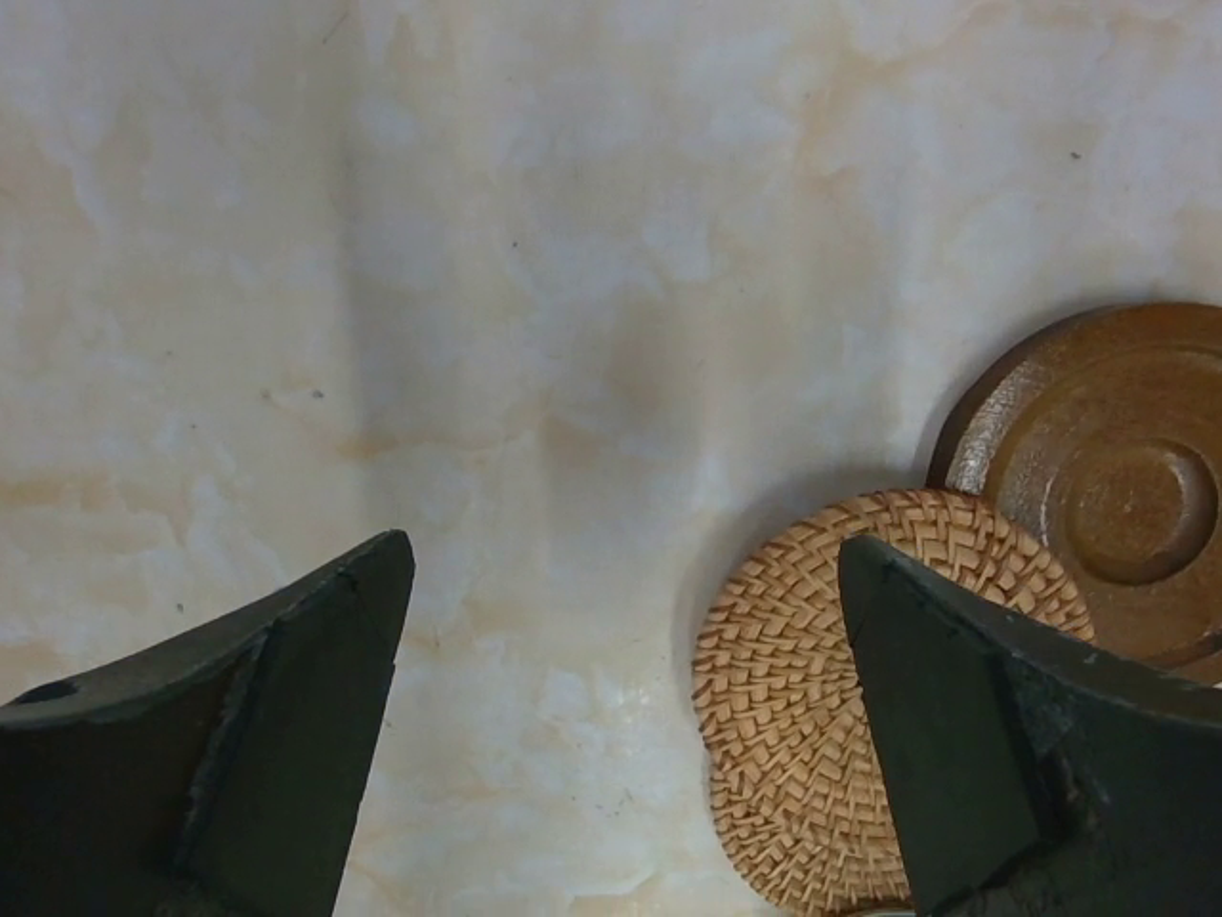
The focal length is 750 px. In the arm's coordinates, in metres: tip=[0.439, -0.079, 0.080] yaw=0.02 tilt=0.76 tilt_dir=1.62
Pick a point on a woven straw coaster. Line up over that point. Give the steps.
Woven straw coaster: at (795, 778)
Where the gripper would land: (634, 505)
Gap right in the image ≈ 0.045 m
Gap up in the image ≈ -0.076 m
Image right, in the arm's axes = (cos(yaw), sin(yaw)) = (cos(0.02), sin(0.02)) = (1.000, 0.020)
Image up, in the arm's axes = (-sin(yaw), cos(yaw)) = (-0.020, 1.000)
Move = gap right × image right + gap up × image up = 0.045 × (1.000, 0.020) + (-0.076) × (-0.020, 1.000) = (0.047, -0.075) m
New position = tip + move = (0.439, -0.079) + (0.047, -0.075) = (0.486, -0.154) m
Distance to move = √(0.047² + (-0.075)²) = 0.089 m
Lined up already (within 0.02 m)? 0.089 ≥ 0.02, so no
